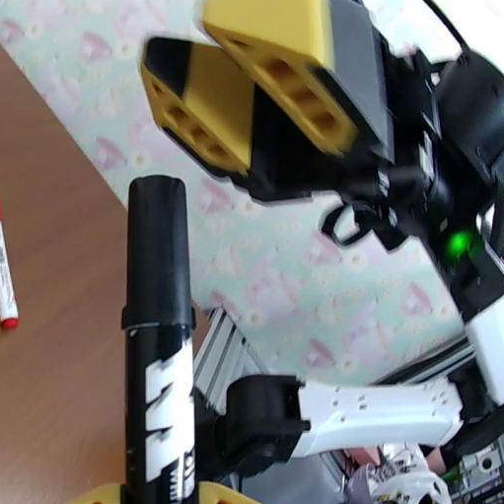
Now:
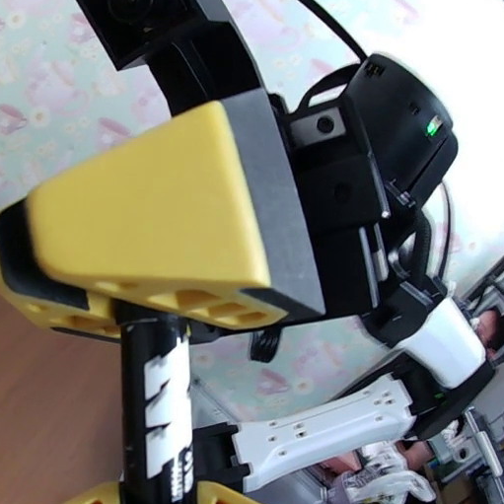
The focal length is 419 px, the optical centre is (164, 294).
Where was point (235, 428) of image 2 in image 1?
[301, 383]
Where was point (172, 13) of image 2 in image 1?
moved
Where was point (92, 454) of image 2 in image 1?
hidden
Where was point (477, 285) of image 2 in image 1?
out of view
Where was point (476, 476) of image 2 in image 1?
out of view
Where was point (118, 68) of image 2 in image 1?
moved
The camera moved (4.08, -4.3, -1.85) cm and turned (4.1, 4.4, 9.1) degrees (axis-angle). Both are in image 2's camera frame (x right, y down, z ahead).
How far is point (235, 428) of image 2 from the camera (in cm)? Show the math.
In image 1: (301, 383)
Lens distortion: too large to triangulate
Estimated depth ≈ 39.8 cm
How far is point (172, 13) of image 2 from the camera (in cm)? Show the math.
In image 1: it moved, so can't triangulate
Estimated depth ≈ 11.1 cm
